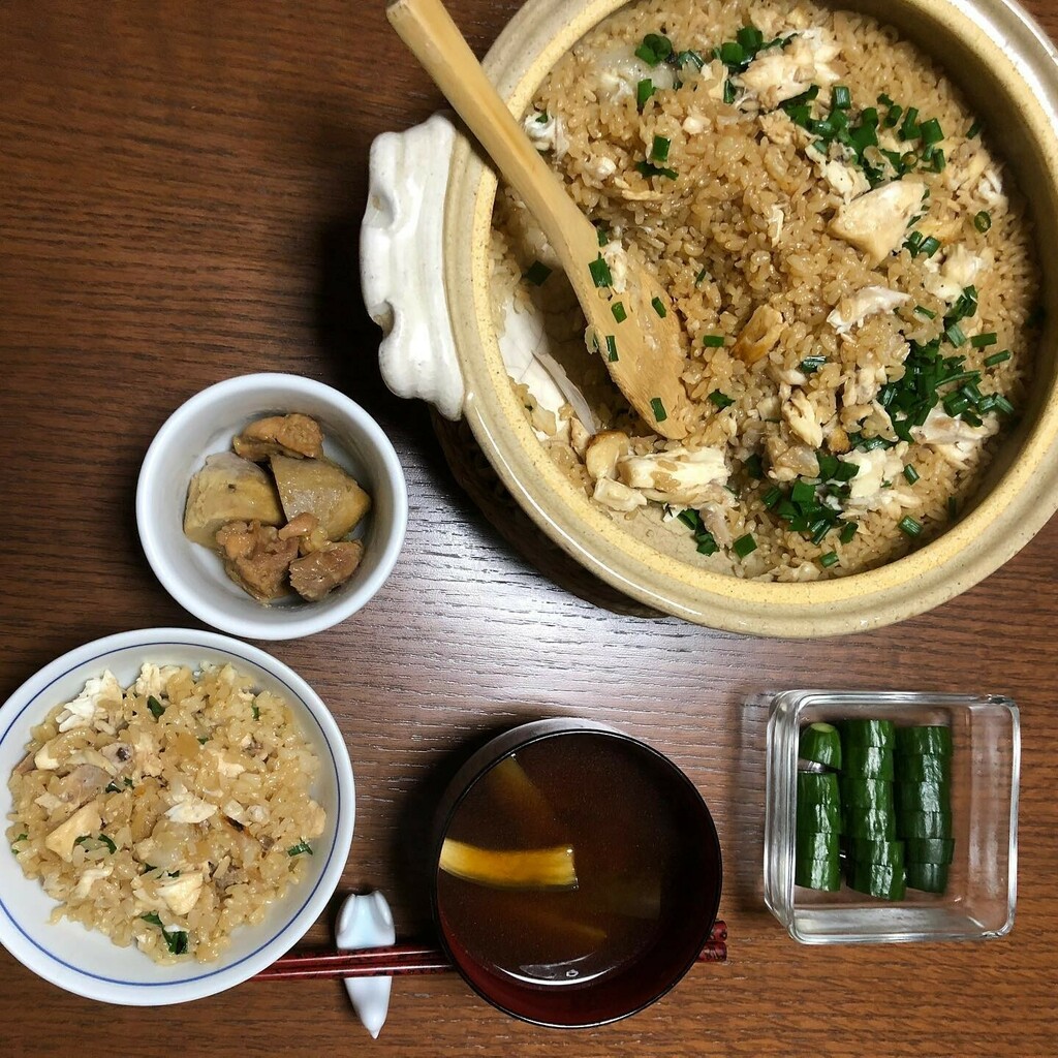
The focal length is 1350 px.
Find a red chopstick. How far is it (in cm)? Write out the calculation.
Position in the image: (406, 961)
Endpoints: (257, 976), (723, 941)
Apparent size = √((723 - 257)² + (976 - 941)²) = 467 px
True size ≈ 18.8 cm
Distance = focal length × true size / apparent size = 1350 × 18.8 / 467 = 54.3 cm
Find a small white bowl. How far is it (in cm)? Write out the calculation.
Position in the image: (214, 437)
Endpoints: (139, 534), (400, 467)
Apparent size = √((400 - 139)² + (534 - 467)²) = 269 px
True size ≈ 9.9 cm
Distance = focal length × true size / apparent size = 1350 × 9.9 / 269 = 49.7 cm
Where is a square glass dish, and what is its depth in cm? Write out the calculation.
Position in the image: (970, 820)
Endpoints: (765, 861), (1017, 788)
Apparent size = √((1017 - 765)² + (861 - 788)²) = 262 px
True size ≈ 11.2 cm
Distance = focal length × true size / apparent size = 1350 × 11.2 / 262 = 57.7 cm
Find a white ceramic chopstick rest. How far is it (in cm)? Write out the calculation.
Position in the image: (367, 934)
Endpoints: (364, 893), (372, 1037)
Apparent size = √((372 - 364)² + (1037 - 893)²) = 144 px
True size ≈ 5.9 cm
Distance = focal length × true size / apparent size = 1350 × 5.9 / 144 = 55.3 cm
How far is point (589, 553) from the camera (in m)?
0.46
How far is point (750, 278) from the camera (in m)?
0.49
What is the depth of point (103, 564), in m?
0.54
